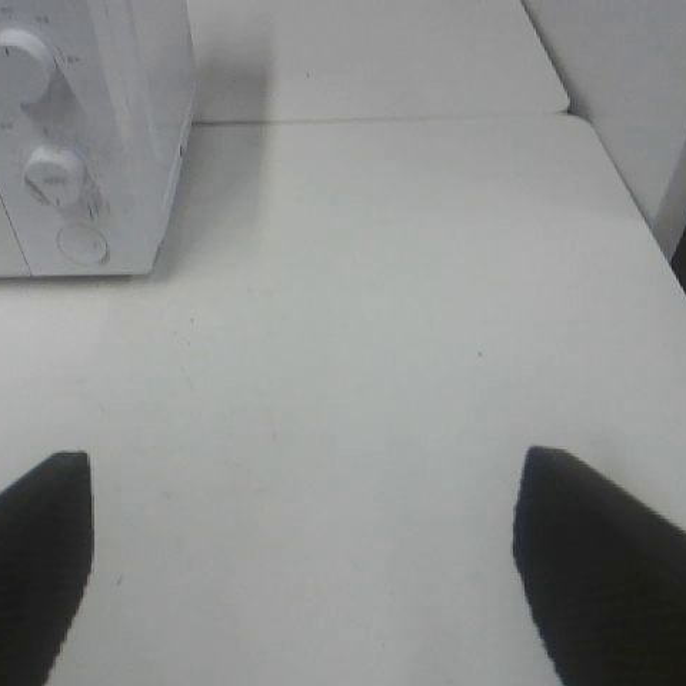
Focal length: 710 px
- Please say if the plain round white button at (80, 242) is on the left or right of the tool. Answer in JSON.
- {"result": "left"}
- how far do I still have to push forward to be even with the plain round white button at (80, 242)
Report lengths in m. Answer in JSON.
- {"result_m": 0.408}
